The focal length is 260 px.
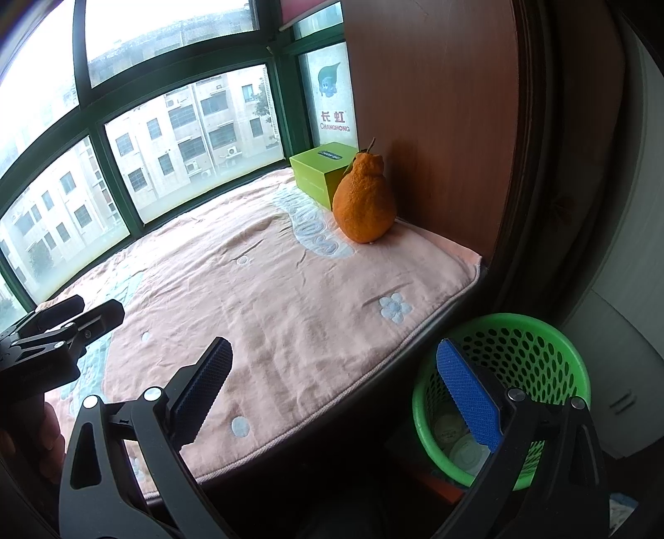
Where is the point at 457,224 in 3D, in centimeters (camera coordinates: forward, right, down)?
(35.8, 19.0, -6.8)

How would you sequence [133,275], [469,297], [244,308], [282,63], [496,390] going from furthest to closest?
1. [282,63]
2. [133,275]
3. [244,308]
4. [469,297]
5. [496,390]

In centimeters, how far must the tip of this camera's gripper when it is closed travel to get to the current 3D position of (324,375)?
15.3

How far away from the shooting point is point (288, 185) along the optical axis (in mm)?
704

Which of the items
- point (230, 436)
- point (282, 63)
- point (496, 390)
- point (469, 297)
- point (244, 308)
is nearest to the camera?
point (496, 390)

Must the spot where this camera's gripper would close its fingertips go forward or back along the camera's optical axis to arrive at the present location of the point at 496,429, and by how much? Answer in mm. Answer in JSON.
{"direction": "back", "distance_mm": 76}

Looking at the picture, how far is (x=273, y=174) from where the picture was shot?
783 mm

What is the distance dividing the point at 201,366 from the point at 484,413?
0.320 feet

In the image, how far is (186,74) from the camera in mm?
490

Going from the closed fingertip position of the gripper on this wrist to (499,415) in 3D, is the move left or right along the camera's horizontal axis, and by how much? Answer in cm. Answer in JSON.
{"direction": "right", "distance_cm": 4.8}

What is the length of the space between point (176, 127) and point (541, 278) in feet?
3.796

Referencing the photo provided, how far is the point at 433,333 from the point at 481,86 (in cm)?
31.5

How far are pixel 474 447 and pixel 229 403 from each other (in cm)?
42.2

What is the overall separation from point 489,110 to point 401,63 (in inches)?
5.84

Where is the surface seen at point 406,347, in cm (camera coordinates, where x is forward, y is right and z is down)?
(27.8, 8.3, 9.2)

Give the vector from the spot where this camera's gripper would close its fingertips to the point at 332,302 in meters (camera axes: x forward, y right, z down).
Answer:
(0.212, -0.004, 0.010)

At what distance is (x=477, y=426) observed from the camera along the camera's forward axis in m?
0.064

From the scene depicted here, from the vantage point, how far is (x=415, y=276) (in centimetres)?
35.0

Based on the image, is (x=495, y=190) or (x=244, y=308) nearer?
(x=495, y=190)

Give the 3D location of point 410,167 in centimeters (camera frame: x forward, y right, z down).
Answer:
(38.3, 12.3, -16.4)

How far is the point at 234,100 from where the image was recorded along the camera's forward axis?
0.654m

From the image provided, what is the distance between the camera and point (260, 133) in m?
0.769

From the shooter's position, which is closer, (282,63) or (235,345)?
(235,345)

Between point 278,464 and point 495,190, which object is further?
point 495,190

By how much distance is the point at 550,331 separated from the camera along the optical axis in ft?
0.915

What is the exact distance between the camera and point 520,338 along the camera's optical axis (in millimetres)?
327

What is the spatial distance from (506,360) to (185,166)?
0.977m
